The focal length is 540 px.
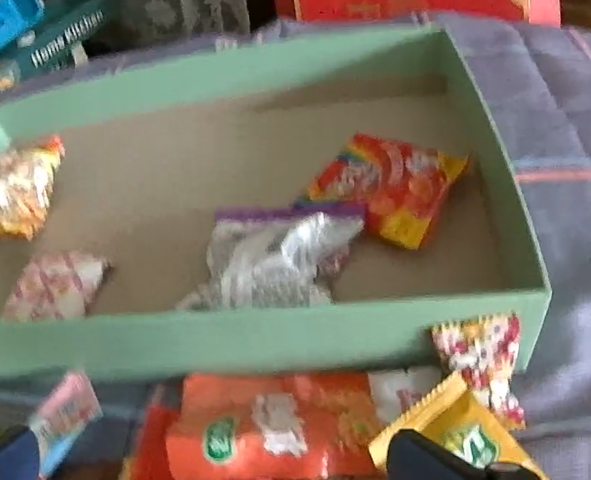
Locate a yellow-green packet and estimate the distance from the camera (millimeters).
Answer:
(468, 433), 189 millimeters

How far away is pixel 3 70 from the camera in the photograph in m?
0.785

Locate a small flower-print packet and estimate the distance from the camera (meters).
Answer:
[479, 357], 0.208 meters

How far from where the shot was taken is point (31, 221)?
13.73 inches

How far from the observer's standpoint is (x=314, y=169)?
13.93 inches

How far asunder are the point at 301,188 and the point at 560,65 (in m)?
0.270

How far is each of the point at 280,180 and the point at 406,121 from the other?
0.104m

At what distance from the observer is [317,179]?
336mm

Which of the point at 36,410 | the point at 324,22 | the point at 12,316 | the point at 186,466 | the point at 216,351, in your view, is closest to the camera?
the point at 186,466

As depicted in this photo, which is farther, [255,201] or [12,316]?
[255,201]

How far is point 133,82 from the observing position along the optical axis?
0.397 meters

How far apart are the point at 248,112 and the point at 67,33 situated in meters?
0.675

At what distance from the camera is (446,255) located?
0.282 m

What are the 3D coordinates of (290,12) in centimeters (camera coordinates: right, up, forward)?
(0.1, 28.5, 63.7)

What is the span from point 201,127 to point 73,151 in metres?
0.112

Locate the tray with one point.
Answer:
(192, 346)

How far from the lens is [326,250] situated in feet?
0.907

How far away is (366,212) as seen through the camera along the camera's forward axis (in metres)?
0.291

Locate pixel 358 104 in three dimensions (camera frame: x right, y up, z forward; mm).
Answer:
(50, 102, 400)

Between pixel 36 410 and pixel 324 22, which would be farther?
pixel 324 22
